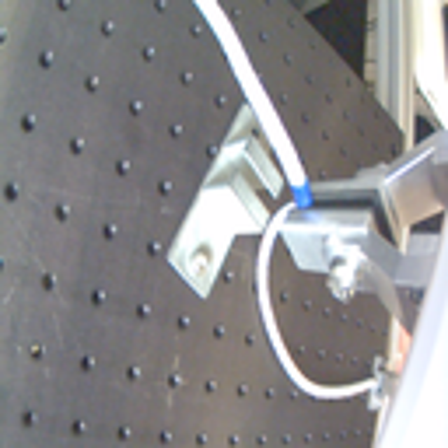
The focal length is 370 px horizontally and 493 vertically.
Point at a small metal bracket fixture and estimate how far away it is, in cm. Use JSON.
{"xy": [225, 204], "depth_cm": 18.9}
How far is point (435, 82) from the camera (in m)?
0.476
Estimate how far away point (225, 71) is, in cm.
21.0
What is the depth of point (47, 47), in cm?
14.9
